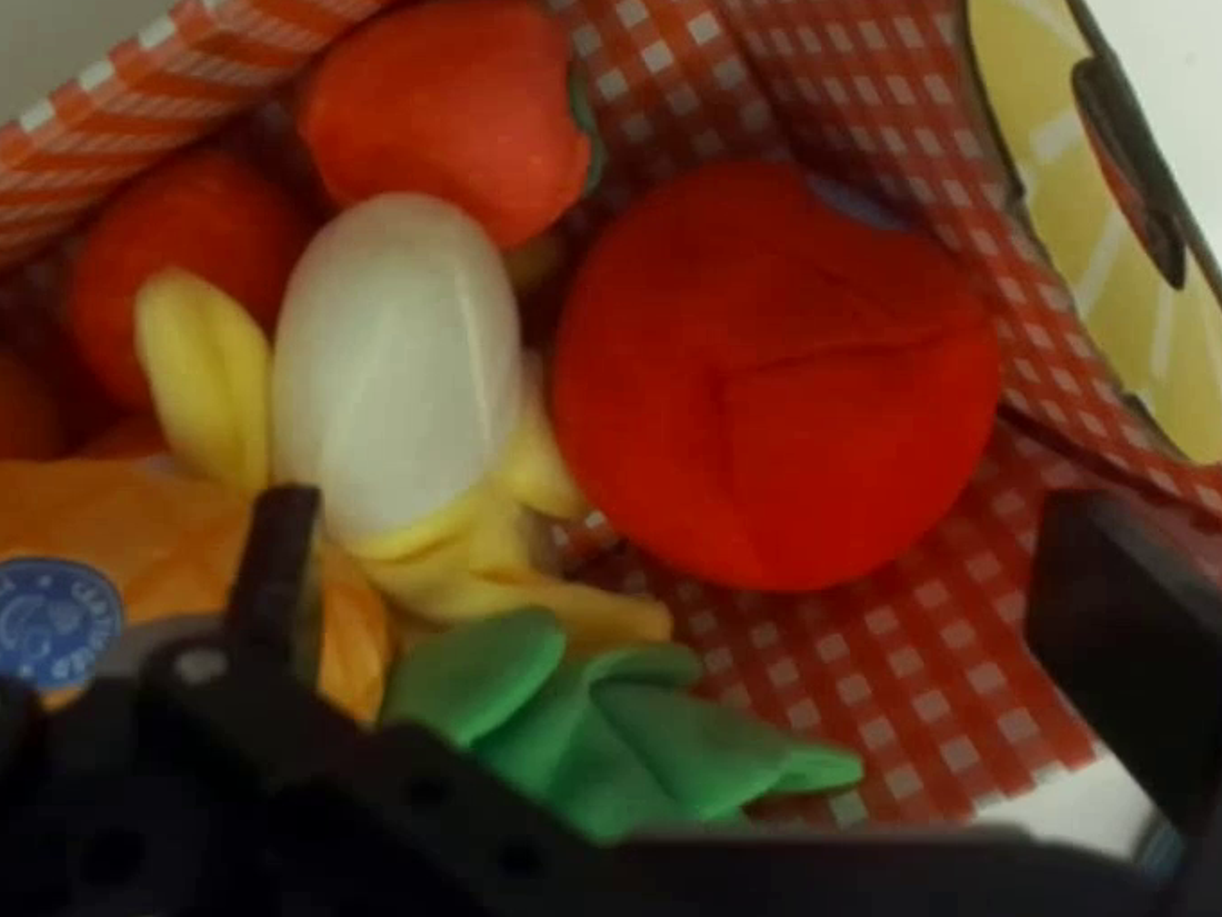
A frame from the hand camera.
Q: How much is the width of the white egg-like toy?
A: About 4.3 centimetres.
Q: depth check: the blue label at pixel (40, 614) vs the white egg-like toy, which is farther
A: The white egg-like toy.
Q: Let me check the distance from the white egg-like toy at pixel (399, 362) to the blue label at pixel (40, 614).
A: About 7.1 centimetres.
